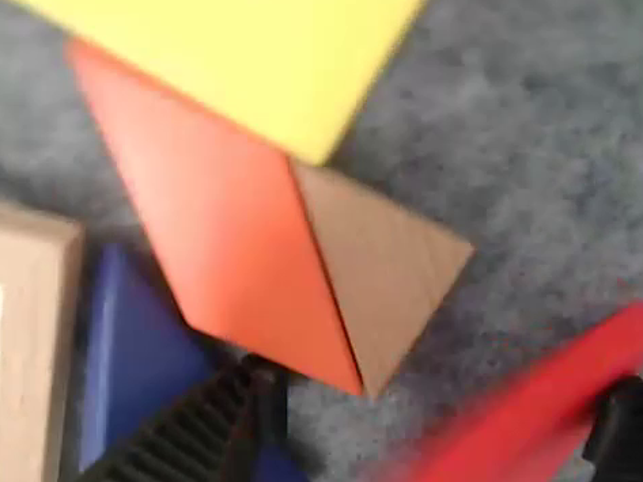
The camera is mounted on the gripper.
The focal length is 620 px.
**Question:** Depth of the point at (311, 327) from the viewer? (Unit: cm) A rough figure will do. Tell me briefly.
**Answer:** In camera coordinates, the point at (311, 327) has a depth of 11 centimeters.

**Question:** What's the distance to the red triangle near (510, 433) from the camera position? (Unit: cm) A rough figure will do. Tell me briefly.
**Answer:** The red triangle near (510, 433) has a depth from the camera of 11 centimeters.

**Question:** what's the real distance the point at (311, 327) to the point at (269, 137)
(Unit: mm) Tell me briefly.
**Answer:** Going straight from the point at (311, 327) to the point at (269, 137) covers 36 millimeters.

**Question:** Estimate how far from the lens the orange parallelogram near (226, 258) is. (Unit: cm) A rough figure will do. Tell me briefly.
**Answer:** From the lens, the orange parallelogram near (226, 258) is about 11 centimeters away.

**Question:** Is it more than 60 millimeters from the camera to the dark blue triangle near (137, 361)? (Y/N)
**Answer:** Y.

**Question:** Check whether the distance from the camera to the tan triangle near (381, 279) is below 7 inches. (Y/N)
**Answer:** Y.

